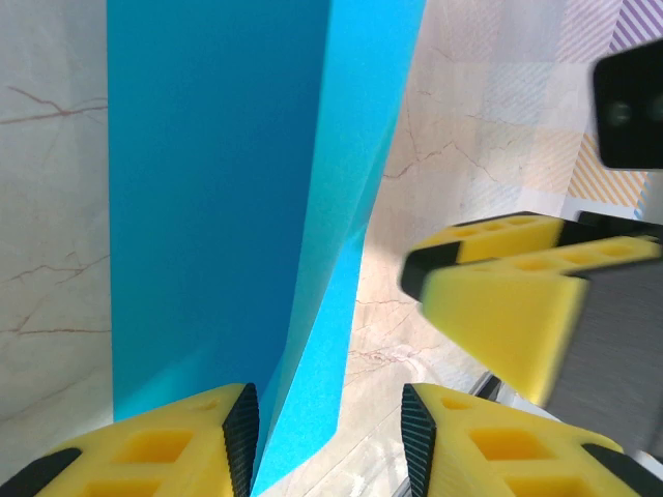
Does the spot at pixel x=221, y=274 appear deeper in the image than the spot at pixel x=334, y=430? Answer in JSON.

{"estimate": false}

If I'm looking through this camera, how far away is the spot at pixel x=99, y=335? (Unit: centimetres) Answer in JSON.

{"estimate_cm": 8.5}

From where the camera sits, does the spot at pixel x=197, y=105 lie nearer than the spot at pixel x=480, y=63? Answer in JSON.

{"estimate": true}

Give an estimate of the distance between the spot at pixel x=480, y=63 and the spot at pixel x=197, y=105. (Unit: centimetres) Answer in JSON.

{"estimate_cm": 16.1}

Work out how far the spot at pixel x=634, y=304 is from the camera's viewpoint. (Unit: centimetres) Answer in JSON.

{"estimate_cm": 9.9}

